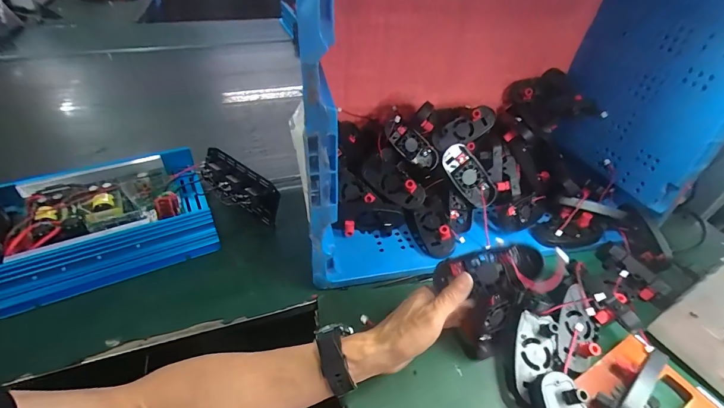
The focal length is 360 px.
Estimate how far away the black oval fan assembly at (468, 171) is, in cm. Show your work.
Edges: (446, 148), (491, 204)
Actual size ≈ 11.5 cm
Size in pixels = √((491 − 446)² + (204 − 148)²) = 72 px
Depth = focal length × actual size / size in pixels = 360 × 11.5 / 72 = 57.5 cm
